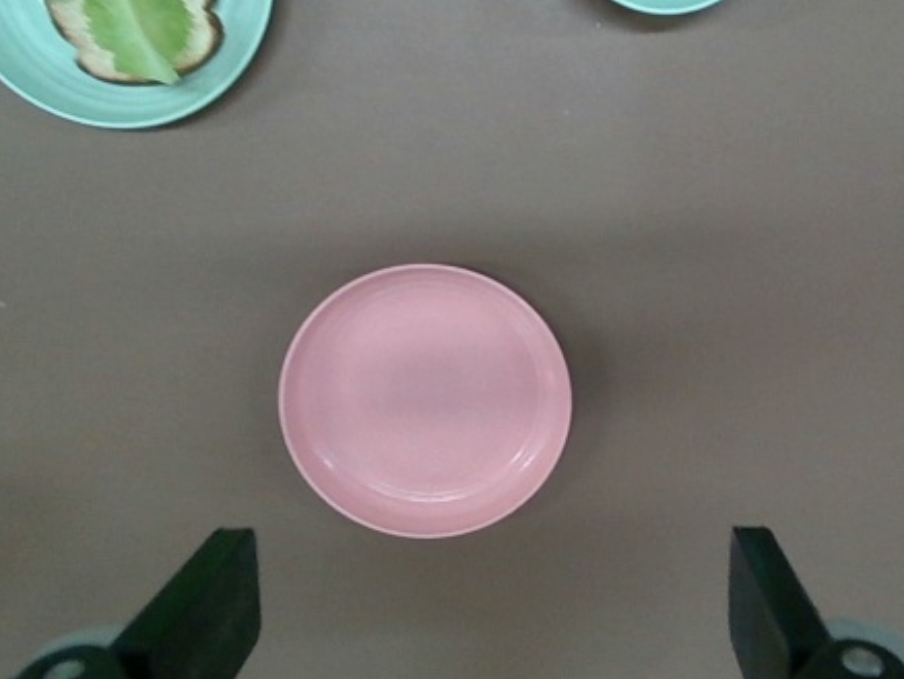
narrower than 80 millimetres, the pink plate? no
